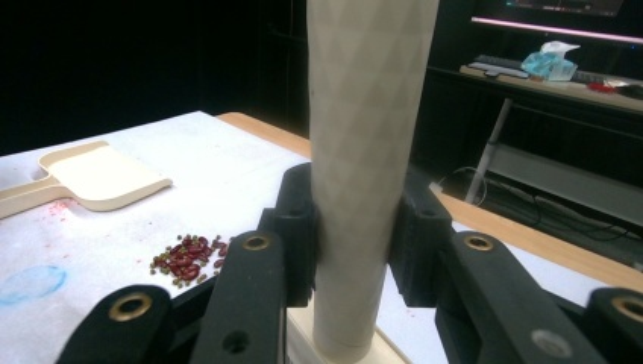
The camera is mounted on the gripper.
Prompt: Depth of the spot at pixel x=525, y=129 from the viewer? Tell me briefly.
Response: 147.9 cm.

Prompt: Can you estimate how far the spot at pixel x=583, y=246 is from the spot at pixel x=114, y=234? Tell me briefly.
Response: About 192.2 cm apart.

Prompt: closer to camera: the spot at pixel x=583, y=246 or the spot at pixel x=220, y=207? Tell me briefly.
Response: That would be the spot at pixel x=220, y=207.

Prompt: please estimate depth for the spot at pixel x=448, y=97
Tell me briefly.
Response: Somewhere near 173.4 cm.

